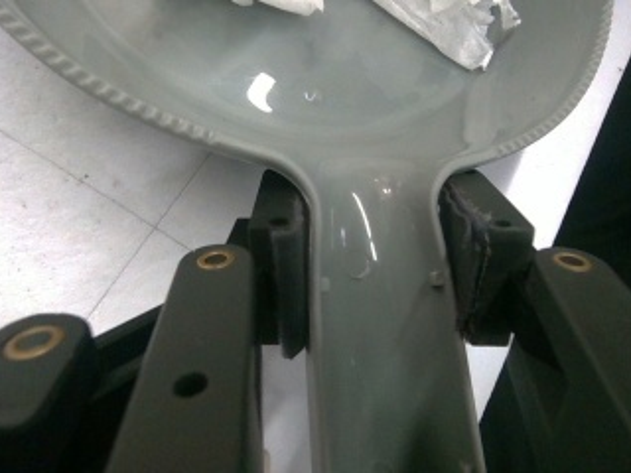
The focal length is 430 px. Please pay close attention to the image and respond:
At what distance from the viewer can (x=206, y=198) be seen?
0.116 m

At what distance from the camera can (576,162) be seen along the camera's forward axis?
14.8 centimetres

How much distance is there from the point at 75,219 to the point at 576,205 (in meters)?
0.272

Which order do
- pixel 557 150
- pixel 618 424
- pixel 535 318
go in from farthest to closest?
pixel 557 150 > pixel 535 318 > pixel 618 424

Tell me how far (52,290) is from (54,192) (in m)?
0.024

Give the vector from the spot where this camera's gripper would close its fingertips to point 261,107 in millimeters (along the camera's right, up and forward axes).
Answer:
(-26, 30, 8)

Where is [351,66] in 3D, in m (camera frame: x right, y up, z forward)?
(0.011, 0.050, 0.125)

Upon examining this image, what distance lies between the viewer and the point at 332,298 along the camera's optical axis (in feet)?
0.285

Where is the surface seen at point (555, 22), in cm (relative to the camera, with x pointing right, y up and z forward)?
(7.6, 6.8, 13.1)

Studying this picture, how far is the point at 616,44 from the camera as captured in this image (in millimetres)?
162

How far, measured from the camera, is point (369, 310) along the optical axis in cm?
8.6

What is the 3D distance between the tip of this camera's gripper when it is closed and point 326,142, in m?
0.023

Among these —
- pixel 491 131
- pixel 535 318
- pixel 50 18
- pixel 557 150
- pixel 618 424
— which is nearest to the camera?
pixel 618 424

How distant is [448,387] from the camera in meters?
0.078

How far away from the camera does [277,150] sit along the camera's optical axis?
0.310ft

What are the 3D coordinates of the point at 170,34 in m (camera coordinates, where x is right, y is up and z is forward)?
(-0.037, 0.051, 0.111)

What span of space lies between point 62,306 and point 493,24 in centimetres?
15.1

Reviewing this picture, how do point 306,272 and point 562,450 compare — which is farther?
point 306,272

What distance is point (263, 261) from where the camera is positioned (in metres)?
0.082

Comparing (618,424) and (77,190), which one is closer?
(618,424)

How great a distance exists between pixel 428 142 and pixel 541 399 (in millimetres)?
73

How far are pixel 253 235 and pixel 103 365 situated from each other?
0.032 meters

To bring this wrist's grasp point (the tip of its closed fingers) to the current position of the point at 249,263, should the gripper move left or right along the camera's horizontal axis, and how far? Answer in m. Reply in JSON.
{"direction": "left", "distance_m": 0.023}

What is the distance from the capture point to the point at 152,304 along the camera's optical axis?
0.108m

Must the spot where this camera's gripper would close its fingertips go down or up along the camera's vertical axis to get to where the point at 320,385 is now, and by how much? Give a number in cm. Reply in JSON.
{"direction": "down", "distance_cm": 3.3}

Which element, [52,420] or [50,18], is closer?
[52,420]

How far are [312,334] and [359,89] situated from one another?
0.075 meters
